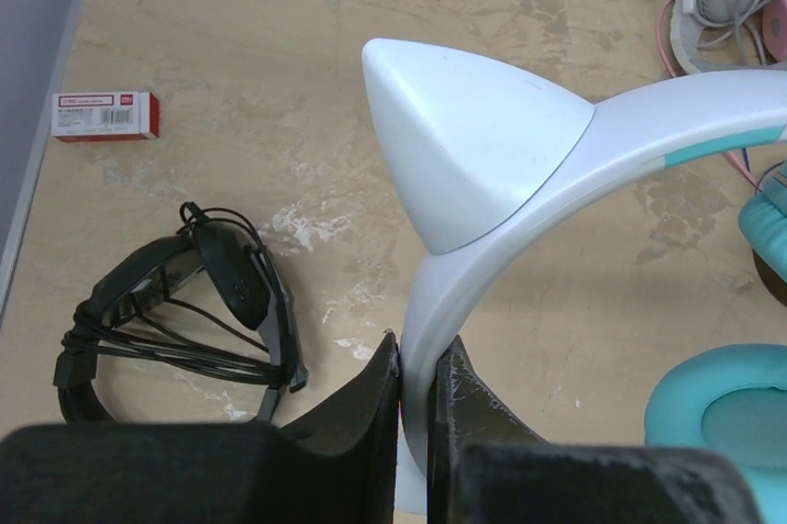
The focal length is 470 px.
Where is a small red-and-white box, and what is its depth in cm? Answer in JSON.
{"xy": [102, 116], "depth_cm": 39.2}
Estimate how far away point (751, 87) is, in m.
0.092
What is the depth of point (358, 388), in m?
0.096
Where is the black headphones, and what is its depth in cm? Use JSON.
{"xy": [209, 246], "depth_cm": 32.7}
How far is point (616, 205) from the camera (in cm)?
44.5
